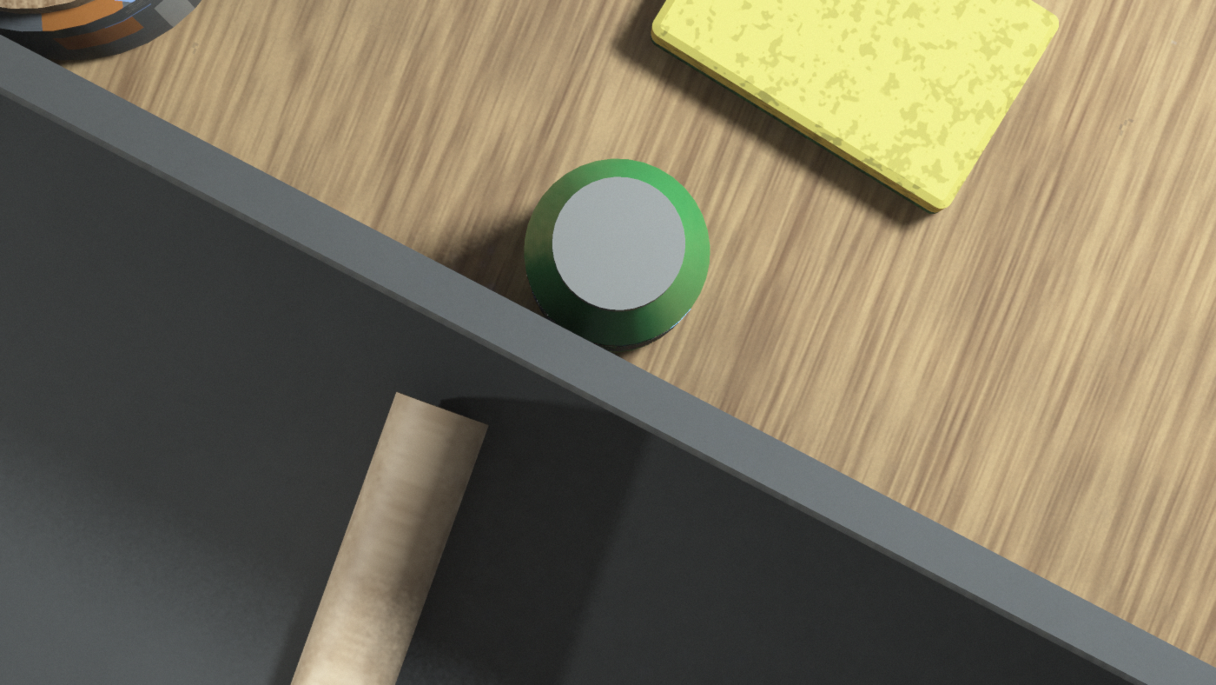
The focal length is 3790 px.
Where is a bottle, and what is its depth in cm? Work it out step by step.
Location: (617, 253)
Opposite edges: (535, 208), (699, 294)
Span in the image = sqrt((699 - 535)^2 + (294 - 208)^2) = 185 px
True span ≈ 4.3 cm
Depth = focal length * true span / span in the image = 3790 * 4.3 / 185 = 88.1 cm
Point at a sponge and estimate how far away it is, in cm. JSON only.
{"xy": [871, 76], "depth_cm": 95.7}
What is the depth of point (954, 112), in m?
0.957
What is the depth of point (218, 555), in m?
0.977
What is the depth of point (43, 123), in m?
0.979
